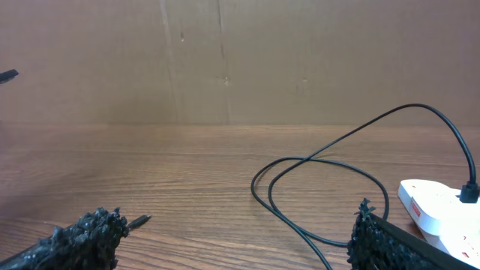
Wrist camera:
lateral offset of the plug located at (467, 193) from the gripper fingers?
Right 0.243 metres

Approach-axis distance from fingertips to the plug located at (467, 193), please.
0.137 metres

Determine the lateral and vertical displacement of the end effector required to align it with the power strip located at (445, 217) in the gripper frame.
Right 0.219 metres and down 0.115 metres

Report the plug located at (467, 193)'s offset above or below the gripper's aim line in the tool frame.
Down 0.093 metres

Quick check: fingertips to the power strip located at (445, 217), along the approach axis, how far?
0.125 metres

